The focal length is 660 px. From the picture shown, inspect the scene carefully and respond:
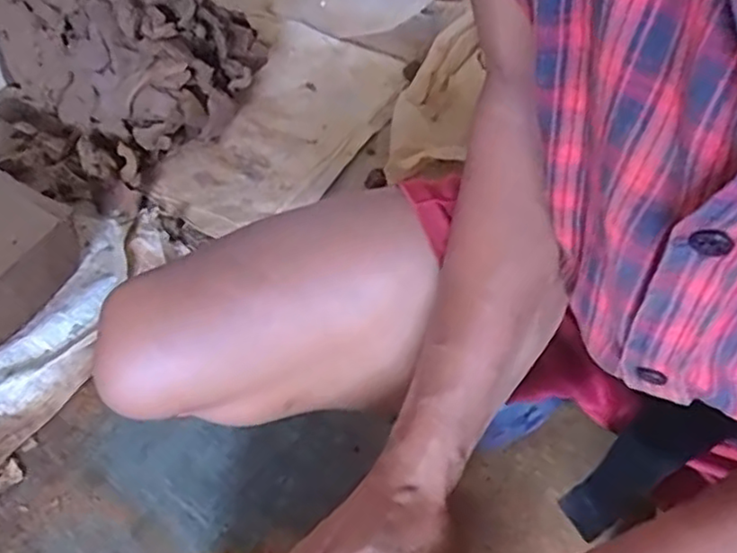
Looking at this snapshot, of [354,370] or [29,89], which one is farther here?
[29,89]

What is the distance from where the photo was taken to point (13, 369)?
672mm

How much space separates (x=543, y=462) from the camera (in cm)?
69.6

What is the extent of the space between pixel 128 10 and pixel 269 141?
0.262 m

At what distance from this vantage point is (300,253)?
1.500ft

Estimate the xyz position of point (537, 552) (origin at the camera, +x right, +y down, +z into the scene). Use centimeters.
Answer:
(15.4, 25.9, 64.0)

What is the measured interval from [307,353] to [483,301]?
0.413 feet

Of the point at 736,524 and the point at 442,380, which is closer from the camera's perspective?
the point at 736,524

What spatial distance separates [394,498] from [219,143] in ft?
2.314

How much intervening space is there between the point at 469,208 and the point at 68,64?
0.663 m

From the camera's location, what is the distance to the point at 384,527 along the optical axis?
1.128ft

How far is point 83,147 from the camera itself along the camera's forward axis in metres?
0.823

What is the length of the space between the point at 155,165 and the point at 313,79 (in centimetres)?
29.6

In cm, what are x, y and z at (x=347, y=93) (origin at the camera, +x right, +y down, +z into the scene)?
(-3.7, -28.0, 102.0)

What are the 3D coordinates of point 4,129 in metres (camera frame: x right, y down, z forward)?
(-0.549, -0.222, 0.939)

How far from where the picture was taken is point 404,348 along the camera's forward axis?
1.493ft

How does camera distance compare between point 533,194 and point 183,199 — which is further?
point 183,199

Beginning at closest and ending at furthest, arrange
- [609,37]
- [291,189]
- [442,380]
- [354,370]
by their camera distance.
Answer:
[609,37] < [442,380] < [354,370] < [291,189]

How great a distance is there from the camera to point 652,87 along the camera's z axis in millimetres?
240

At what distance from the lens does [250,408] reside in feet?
1.502

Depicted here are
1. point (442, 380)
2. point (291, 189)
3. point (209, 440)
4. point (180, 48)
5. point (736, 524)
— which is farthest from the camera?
point (291, 189)

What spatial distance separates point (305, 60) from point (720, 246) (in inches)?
36.04

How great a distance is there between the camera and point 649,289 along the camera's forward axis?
0.874 feet
